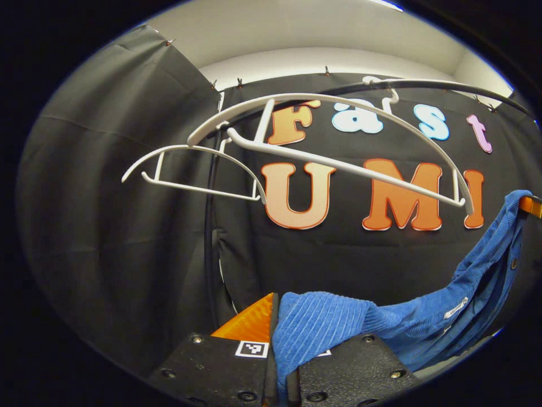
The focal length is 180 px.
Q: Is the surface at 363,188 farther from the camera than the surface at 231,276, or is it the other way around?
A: the surface at 231,276
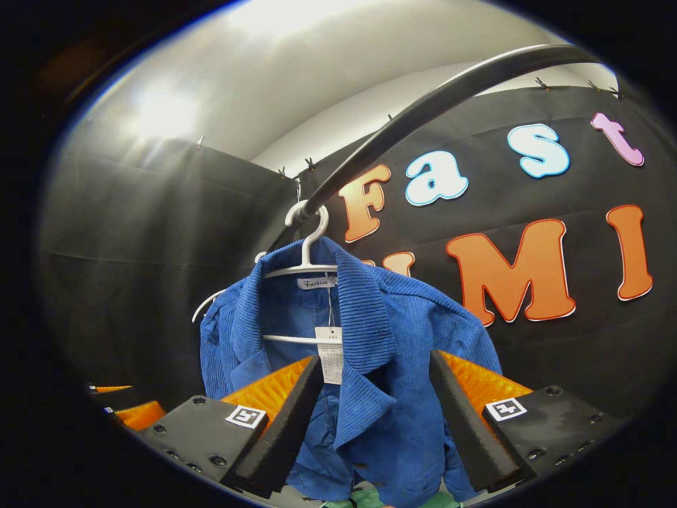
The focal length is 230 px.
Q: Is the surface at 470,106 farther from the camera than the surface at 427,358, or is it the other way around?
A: the surface at 470,106
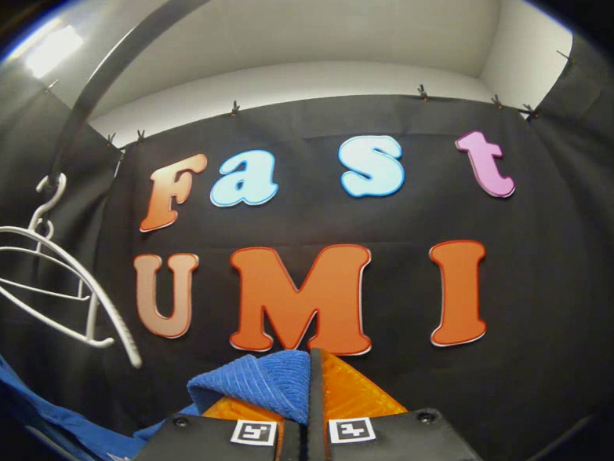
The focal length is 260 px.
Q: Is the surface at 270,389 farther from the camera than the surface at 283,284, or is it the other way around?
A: the surface at 283,284
